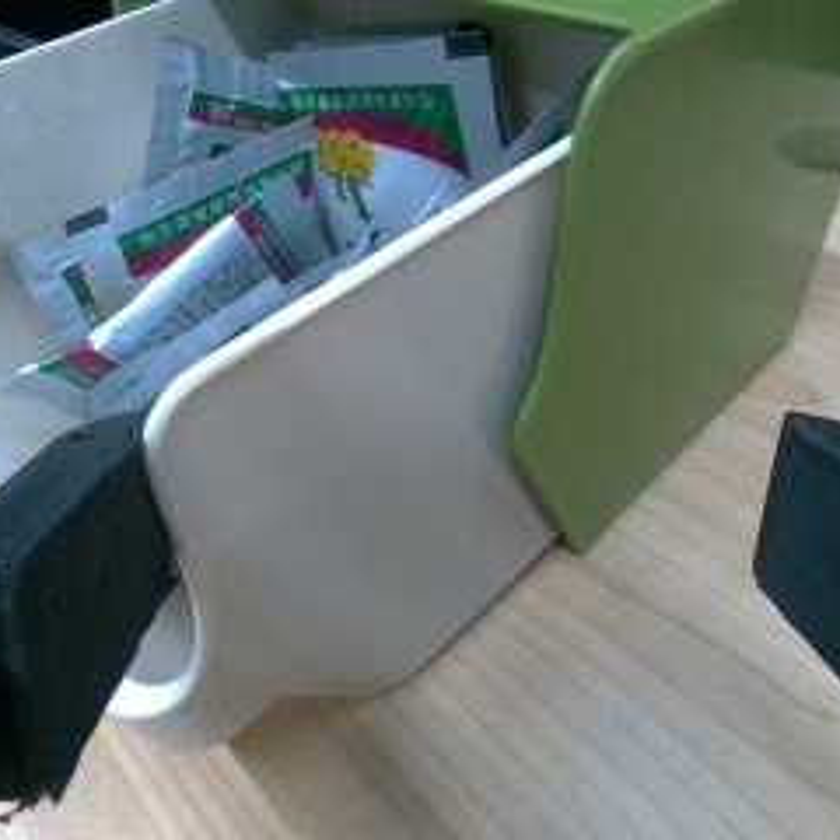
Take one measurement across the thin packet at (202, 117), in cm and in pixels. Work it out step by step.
True size ≈ 3.1 cm
Edges: (157, 111), (278, 129)
Size in the image = √((278 − 157)² + (129 − 111)²) = 122 px
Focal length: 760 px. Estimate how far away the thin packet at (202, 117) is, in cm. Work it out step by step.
Distance from the camera = focal length × true size / size in the image = 760 × 3.1 / 122 = 19.3 cm
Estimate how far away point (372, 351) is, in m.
0.094
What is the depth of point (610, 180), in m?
0.120
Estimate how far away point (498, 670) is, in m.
0.179
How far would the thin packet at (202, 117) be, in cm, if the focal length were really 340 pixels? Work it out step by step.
Distance from the camera = focal length × true size / size in the image = 340 × 3.1 / 122 = 8.6 cm
